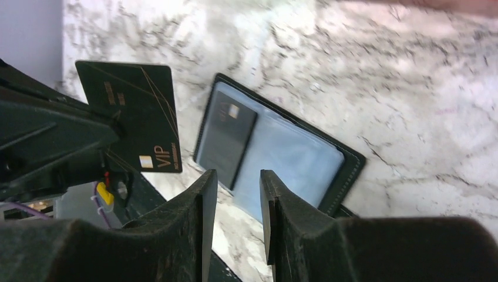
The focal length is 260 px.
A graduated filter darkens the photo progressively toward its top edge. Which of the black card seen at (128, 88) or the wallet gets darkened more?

the black card

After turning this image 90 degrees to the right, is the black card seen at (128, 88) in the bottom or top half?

top

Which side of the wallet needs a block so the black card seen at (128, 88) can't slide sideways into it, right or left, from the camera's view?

left

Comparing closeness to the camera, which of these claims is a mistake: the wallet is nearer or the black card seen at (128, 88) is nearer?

the wallet is nearer

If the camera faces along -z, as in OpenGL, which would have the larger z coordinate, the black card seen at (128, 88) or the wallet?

the black card

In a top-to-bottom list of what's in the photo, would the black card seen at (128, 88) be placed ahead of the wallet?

yes

